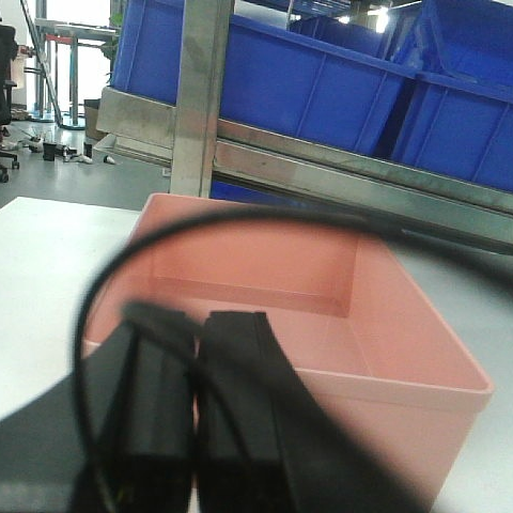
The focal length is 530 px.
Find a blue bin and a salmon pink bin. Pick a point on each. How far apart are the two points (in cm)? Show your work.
Blue bin: pixel (467, 130), depth ~ 83.1 cm
Salmon pink bin: pixel (364, 339), depth ~ 49.4 cm
Difference in the image plane ~ 37.5 cm
Depth difference = 83.1 - 49.4 = 33.7 cm
Straight-line distance = sqrt(difference in the image plane**2 + depth difference**2) = sqrt(37.5**2 + 33.7**2) = 50.4 cm
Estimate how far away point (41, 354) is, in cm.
45.2
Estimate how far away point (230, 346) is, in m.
0.10
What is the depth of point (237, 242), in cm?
56.8
